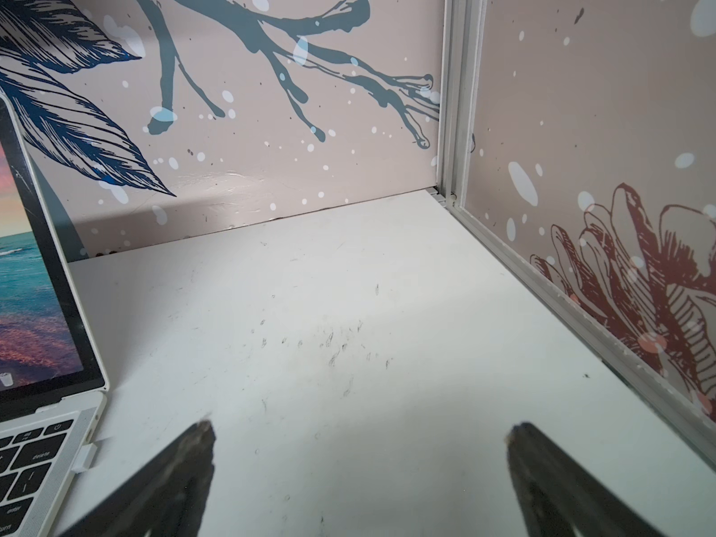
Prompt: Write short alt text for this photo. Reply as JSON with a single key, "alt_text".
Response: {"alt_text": "A mostly bare white desk in a corner between two decorated panels, with part of an open laptop at the left and two dark gripper fingers at the bottom."}

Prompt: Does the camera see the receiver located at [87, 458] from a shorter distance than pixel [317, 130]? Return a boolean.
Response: true

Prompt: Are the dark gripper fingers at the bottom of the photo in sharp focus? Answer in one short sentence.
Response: No, the gripper fingers look blurry.

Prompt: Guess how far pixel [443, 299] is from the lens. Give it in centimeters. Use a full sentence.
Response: Measured from the camera, pixel [443, 299] is 29.8 centimetres away.

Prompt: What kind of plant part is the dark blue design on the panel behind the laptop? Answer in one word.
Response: Leaves

